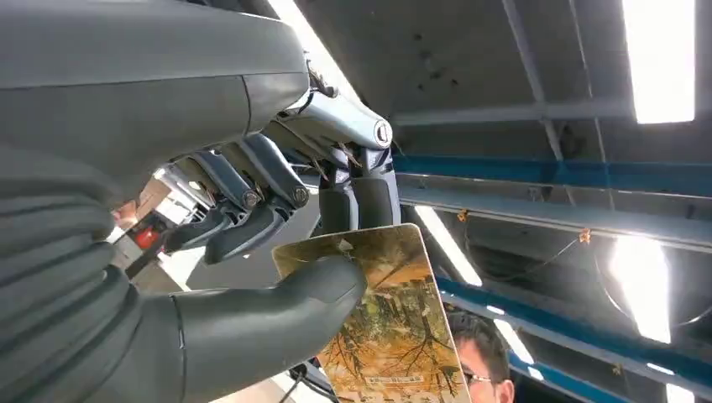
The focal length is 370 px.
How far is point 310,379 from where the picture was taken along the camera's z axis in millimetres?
479
